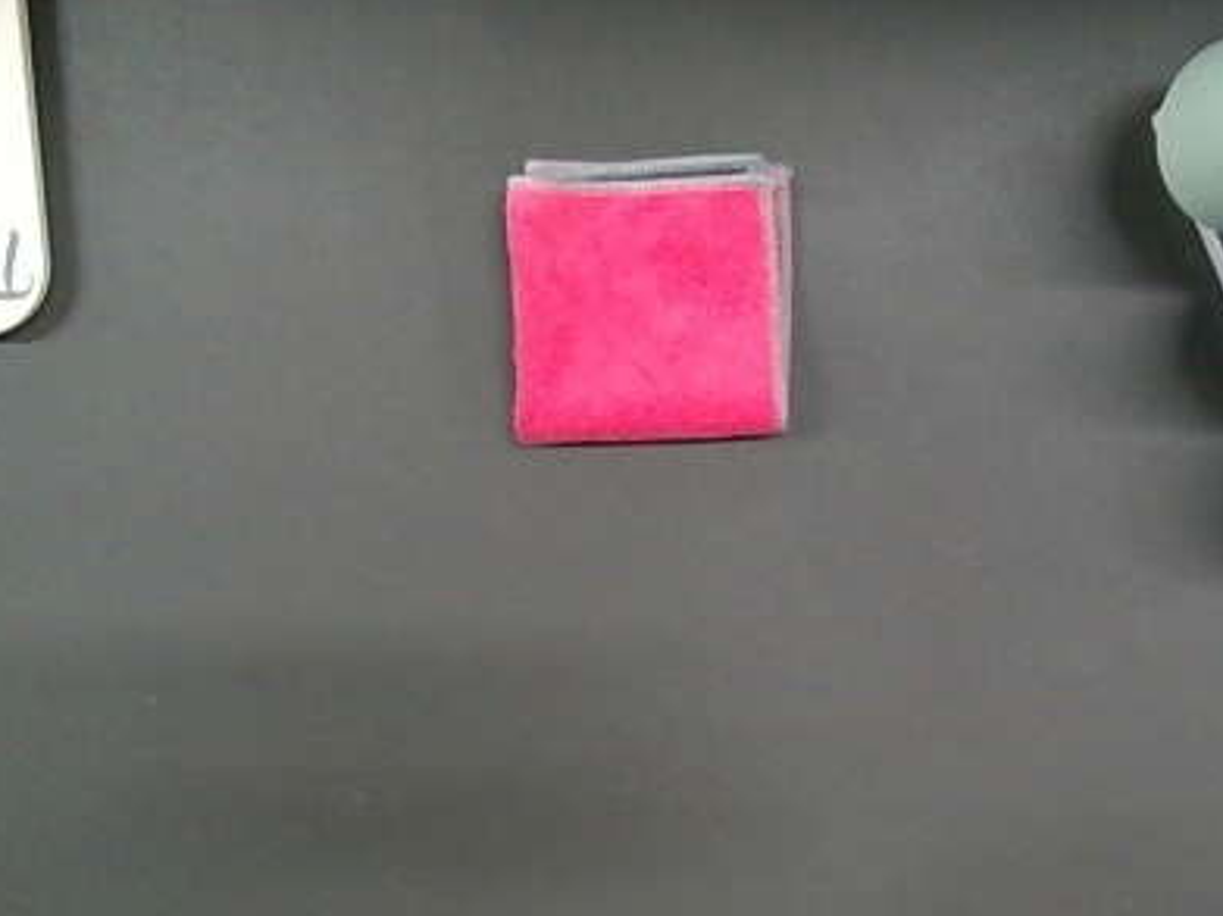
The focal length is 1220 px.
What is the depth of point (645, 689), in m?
0.579
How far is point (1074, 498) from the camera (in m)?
0.558
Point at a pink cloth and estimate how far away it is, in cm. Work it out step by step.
Location: (645, 276)
Endpoints: (513, 305), (785, 297)
Size in the image = √((785 - 513)² + (305 - 297)²) = 272 px
Actual size ≈ 11.8 cm
Distance from the camera = focal length × actual size / size in the image = 1220 × 11.8 / 272 = 52.9 cm
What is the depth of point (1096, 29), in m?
0.519
